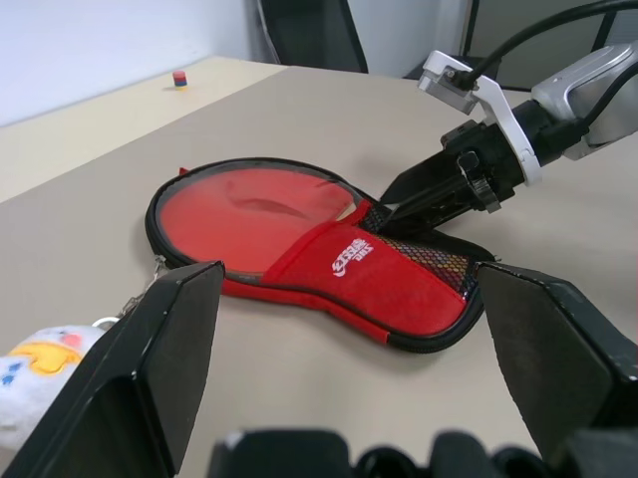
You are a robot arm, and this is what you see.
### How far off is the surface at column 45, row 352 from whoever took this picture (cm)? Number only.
19.1

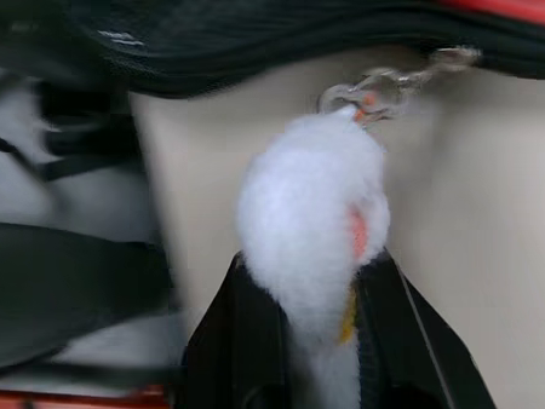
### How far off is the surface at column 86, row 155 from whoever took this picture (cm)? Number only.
87.8

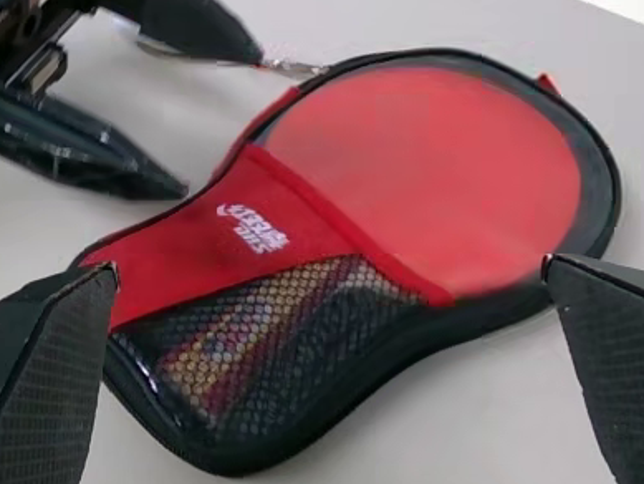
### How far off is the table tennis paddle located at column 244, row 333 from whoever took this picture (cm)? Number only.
25.0

